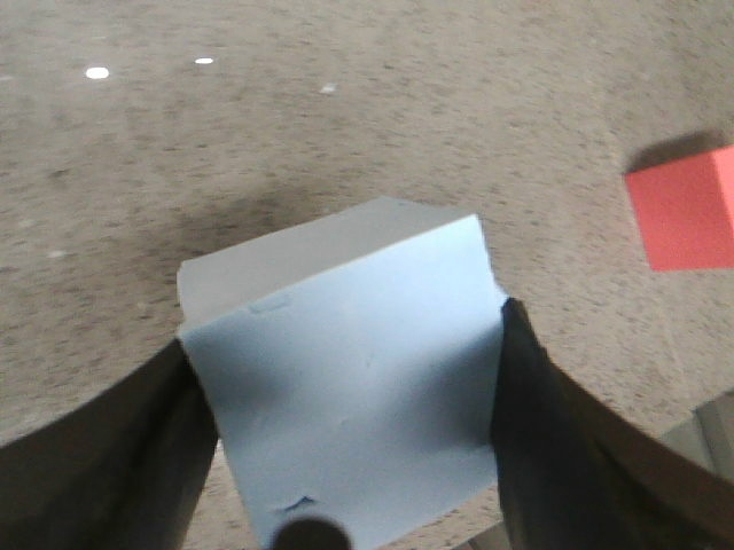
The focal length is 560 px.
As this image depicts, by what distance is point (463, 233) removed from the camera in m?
0.106

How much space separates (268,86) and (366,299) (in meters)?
0.202

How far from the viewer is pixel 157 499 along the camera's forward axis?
3.39 inches

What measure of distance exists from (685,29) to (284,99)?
261 mm

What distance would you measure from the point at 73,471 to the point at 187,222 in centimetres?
20.3

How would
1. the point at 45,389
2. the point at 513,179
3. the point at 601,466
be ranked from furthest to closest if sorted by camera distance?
the point at 513,179 → the point at 45,389 → the point at 601,466

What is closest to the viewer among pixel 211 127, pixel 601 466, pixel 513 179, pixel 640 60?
pixel 601 466

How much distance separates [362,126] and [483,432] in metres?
0.201

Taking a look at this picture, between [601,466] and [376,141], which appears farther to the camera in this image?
[376,141]

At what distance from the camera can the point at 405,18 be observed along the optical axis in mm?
301

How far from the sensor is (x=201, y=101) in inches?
10.49

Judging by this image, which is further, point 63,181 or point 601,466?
point 63,181

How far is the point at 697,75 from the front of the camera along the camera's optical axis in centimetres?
35.6

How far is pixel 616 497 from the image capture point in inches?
2.83

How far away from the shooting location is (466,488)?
119 millimetres

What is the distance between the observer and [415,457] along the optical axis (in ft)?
0.369

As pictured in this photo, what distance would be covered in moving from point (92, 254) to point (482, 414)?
7.78 inches

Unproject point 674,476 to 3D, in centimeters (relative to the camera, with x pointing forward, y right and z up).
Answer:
(6.9, 3.7, -2.8)

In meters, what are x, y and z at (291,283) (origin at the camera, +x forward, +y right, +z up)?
(0.097, -0.013, -0.006)

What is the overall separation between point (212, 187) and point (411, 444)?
186 mm

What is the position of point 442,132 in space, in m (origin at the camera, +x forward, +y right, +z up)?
(0.302, 0.040, 0.063)

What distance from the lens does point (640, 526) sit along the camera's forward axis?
2.69 inches

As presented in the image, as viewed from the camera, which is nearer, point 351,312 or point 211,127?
point 351,312
